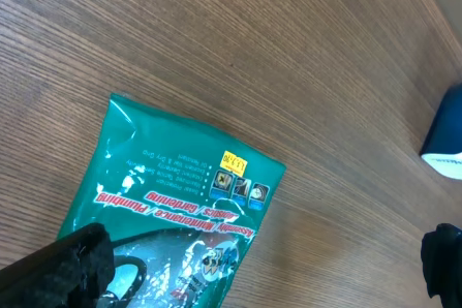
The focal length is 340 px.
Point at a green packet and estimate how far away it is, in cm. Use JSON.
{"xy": [179, 187], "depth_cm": 21.9}
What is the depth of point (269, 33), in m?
0.260
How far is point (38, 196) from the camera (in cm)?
19.0
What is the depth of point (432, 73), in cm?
39.6
